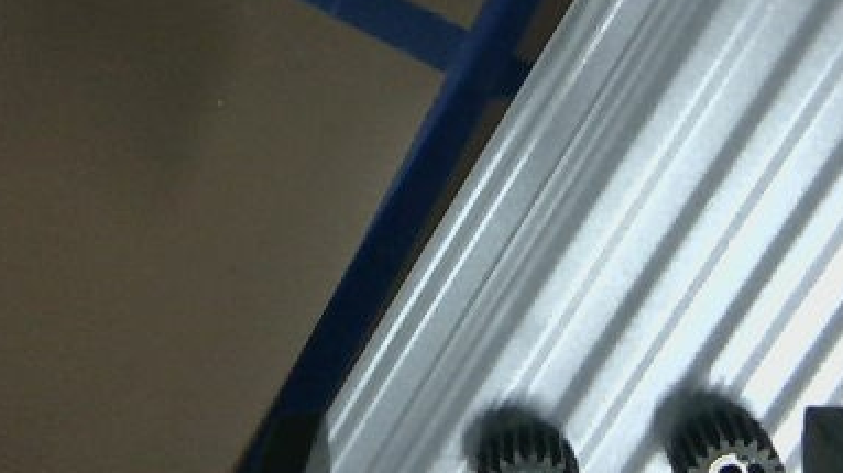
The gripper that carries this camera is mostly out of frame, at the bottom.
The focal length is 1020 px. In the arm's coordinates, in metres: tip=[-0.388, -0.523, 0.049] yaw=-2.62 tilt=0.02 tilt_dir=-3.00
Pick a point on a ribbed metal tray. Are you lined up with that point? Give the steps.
Ribbed metal tray: at (811, 64)
Spot straight below the gripper: (537, 328)
Error right in the picture ≈ 0.056 m
Error up in the picture ≈ 0.054 m
Picture right, in the arm's axes = (cos(yaw), sin(yaw)) = (cos(-2.62), sin(-2.62)) = (-0.867, -0.498)
Picture up, in the arm's axes = (-sin(yaw), cos(yaw)) = (0.498, -0.867)
Move = error right · picture right + error up · picture up = 0.056 · (-0.867, -0.498) + 0.054 · (0.498, -0.867) = (-0.022, -0.075) m
Target = tip + move = (-0.388, -0.523) + (-0.022, -0.075) = (-0.410, -0.598) m
Distance to move = √((-0.022)² + (-0.075)²) = 0.078 m
Lined up (within 0.02 m)? 0.078 ≥ 0.02, so no
